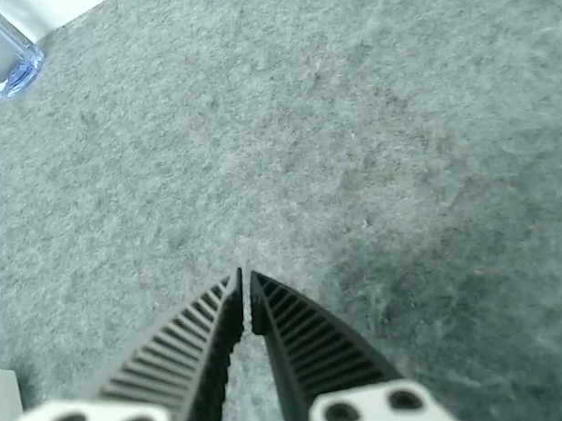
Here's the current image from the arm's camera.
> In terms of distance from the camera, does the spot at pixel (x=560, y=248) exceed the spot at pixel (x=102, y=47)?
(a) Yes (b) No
b
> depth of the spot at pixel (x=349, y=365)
3 inches
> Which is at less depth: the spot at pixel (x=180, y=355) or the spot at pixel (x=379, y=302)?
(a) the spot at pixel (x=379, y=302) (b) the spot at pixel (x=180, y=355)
b
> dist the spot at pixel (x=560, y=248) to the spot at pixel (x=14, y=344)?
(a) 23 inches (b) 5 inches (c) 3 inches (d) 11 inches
d
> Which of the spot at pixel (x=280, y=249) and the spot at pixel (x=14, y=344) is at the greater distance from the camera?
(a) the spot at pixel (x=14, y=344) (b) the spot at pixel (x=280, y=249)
a
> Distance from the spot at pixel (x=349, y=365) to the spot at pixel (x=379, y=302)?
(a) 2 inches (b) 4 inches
b
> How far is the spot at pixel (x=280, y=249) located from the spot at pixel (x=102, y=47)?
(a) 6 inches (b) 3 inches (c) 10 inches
c
